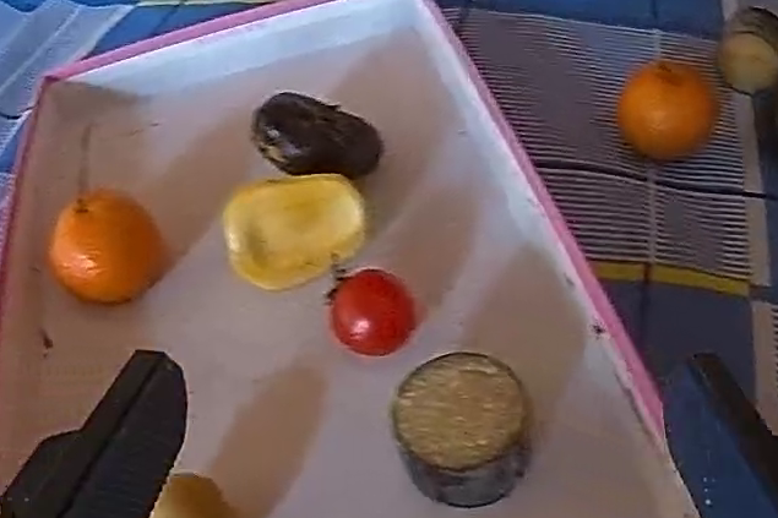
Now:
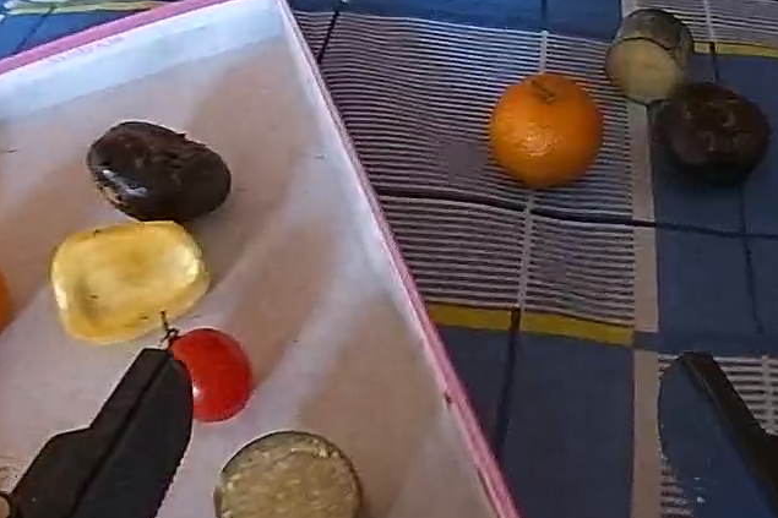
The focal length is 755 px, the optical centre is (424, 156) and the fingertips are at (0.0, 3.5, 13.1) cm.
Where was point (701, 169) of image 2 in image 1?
out of view
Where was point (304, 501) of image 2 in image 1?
[477, 412]
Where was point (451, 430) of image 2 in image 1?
[601, 358]
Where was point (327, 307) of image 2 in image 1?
[479, 256]
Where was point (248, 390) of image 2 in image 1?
[410, 326]
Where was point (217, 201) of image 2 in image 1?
[371, 164]
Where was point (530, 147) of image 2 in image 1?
[655, 122]
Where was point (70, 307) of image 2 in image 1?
[241, 251]
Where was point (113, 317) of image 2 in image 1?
[282, 261]
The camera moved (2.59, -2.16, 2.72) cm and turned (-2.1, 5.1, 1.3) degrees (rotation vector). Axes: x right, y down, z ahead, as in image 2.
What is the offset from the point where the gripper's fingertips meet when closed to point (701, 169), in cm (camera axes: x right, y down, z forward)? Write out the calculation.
Match in image 1: out of view, so can't triangulate
Depth by eye ≈ 25.4 cm
Right of the camera ≈ 9.8 cm
Down from the camera ≈ 0.5 cm
Offset = (right, down, depth) − fingertips = (9.8, 0.5, 25.4) − (0.0, 3.5, 13.1) = (9.8, -3.0, 12.3) cm
Would the fingertips close on that exact spot? no
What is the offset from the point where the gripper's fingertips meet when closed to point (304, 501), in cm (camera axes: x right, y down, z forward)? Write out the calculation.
Match in image 1: (477, 412)
Lens distortion: too large to triangulate
Depth by eye ≈ 15.9 cm
Right of the camera ≈ -2.7 cm
Down from the camera ≈ 7.9 cm
Offset = (right, down, depth) − fingertips = (-2.7, 7.9, 15.9) − (0.0, 3.5, 13.1) = (-2.7, 4.4, 2.8) cm
Would the fingertips close on that exact spot? no
